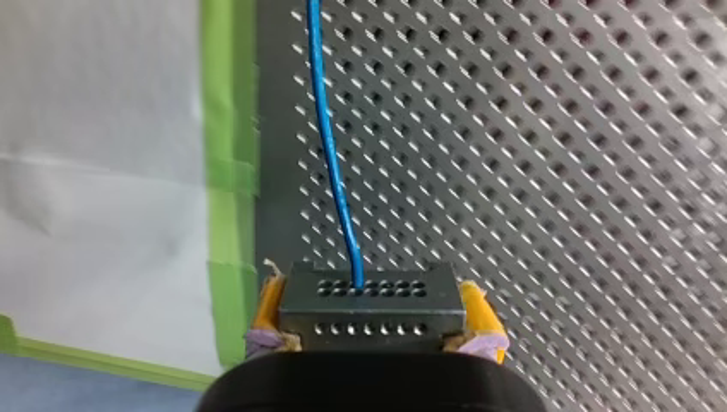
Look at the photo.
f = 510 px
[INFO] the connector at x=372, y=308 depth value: 11.3 centimetres
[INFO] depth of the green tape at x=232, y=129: 37.4 centimetres
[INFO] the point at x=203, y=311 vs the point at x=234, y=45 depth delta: 10.8 centimetres
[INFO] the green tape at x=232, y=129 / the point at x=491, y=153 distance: 18.3 centimetres
